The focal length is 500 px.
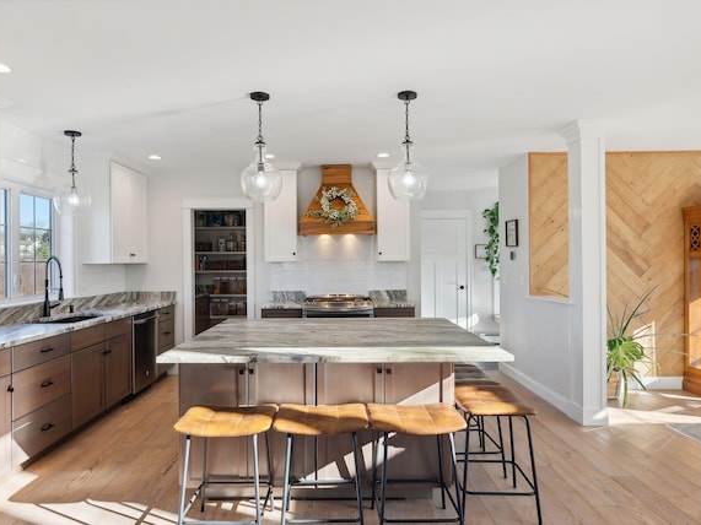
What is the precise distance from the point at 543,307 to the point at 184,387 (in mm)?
3449

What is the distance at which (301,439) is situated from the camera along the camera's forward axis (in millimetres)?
2697

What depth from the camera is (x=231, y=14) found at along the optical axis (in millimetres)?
2235

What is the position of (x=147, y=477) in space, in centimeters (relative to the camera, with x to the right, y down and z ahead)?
(-126, 133, 305)

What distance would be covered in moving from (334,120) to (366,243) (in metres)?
2.25

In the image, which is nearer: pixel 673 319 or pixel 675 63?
pixel 675 63

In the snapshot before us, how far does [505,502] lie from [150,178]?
5.11 m

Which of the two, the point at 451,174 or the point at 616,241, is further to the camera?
the point at 451,174

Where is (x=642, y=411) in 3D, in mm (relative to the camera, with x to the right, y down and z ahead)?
(2532, 1294, 4388)

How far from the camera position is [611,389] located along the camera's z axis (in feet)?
15.8

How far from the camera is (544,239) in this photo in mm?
5037

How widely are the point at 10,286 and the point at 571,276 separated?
462 cm

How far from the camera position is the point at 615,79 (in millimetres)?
3144

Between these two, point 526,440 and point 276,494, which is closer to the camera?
point 276,494

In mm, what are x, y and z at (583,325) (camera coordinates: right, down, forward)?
(1871, 508, 4051)

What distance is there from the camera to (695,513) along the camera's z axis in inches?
105

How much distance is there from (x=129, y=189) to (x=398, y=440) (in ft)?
13.8

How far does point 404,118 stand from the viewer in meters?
3.87

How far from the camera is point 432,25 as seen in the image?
238 cm

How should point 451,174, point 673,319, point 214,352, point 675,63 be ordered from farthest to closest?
point 451,174, point 673,319, point 675,63, point 214,352

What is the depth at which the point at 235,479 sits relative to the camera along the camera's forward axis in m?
2.70

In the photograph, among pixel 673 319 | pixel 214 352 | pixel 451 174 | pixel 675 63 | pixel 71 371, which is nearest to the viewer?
pixel 214 352

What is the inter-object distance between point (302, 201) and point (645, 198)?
11.9ft
